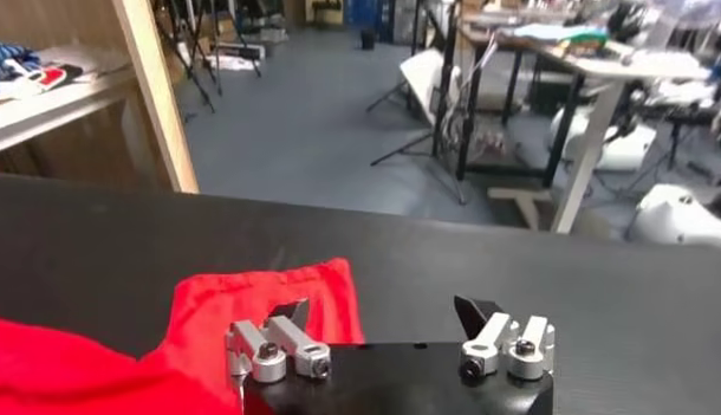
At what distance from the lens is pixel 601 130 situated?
1332 mm

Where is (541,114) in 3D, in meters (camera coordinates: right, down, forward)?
(1.515, -0.779, 3.237)

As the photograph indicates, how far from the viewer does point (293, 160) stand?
2.387 meters

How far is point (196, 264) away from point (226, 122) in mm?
2742

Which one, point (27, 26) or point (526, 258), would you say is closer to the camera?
point (526, 258)

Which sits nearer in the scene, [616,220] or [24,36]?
[24,36]

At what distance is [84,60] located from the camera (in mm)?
910

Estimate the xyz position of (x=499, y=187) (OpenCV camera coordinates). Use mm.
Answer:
(764, -110, 2135)

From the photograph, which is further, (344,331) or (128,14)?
(128,14)

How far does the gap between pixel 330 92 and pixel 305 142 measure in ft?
3.789

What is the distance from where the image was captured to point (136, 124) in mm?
1049

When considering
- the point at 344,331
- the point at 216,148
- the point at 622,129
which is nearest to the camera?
the point at 344,331

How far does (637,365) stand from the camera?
0.913 ft

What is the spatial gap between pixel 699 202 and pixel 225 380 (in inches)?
76.29

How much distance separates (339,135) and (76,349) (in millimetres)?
2528

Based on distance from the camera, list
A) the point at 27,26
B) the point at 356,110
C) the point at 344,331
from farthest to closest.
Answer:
the point at 356,110, the point at 27,26, the point at 344,331

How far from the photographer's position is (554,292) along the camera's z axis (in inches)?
13.36

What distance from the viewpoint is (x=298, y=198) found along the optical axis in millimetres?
2022

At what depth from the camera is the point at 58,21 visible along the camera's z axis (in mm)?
1152

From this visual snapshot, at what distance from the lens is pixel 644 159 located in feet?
8.237

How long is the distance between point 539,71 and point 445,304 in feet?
11.942

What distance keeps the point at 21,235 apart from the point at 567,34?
1.627 m

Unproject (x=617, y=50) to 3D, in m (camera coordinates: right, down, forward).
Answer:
(0.864, -0.528, 1.296)
